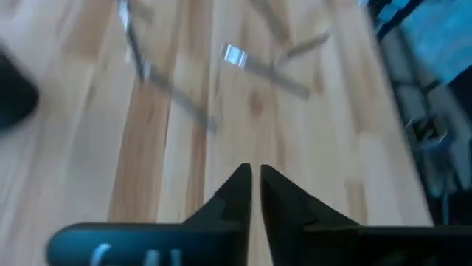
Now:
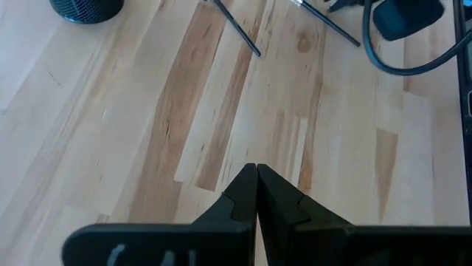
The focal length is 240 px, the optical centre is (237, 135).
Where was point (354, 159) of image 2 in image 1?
hidden
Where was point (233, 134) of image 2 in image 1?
hidden
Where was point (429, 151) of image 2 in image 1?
[391, 188]
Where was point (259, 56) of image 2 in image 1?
[214, 132]
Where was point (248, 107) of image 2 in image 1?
hidden
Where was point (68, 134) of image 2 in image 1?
out of view
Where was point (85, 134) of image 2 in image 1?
out of view
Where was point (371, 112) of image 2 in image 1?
[334, 164]
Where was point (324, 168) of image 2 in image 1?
hidden
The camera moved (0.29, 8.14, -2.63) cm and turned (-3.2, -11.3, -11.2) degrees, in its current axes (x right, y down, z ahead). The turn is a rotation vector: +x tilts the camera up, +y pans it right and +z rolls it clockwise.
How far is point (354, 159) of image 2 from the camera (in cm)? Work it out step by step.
Same point in image 1: hidden, so can't triangulate
Depth by eye ≈ 28.8 cm
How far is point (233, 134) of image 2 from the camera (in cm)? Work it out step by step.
Same point in image 1: hidden, so can't triangulate
Depth by eye ≈ 26.9 cm
